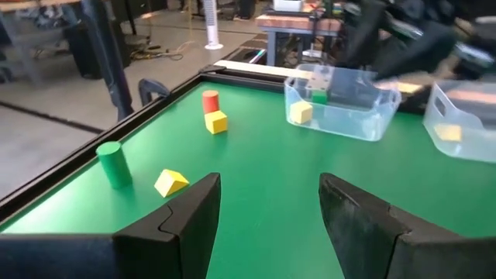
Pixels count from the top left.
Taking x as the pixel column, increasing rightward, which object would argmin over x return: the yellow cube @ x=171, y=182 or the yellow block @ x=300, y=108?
The yellow cube.
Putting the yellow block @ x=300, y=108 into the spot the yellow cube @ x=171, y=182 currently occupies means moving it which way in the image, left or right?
Left.
